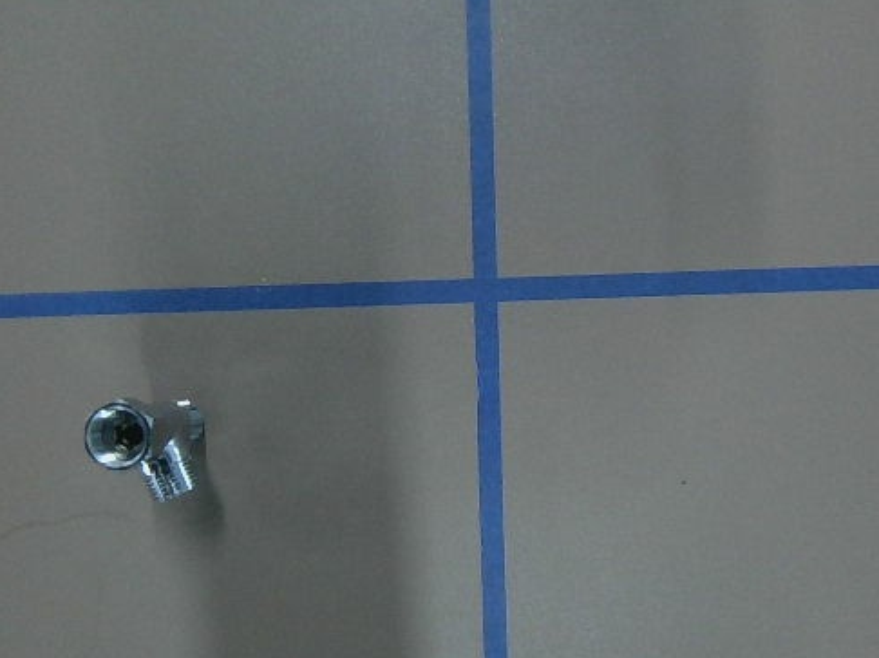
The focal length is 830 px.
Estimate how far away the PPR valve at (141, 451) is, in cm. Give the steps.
Real size: about 3.9 cm
Endpoints: (87, 451), (190, 451)
Apparent size = 190 - 87 = 103 px
Depth = focal length * real size / apparent size = 830 * 3.9 / 103 = 31.4 cm
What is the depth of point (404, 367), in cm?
35.3
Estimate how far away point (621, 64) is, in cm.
34.8
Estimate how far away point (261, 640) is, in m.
0.358
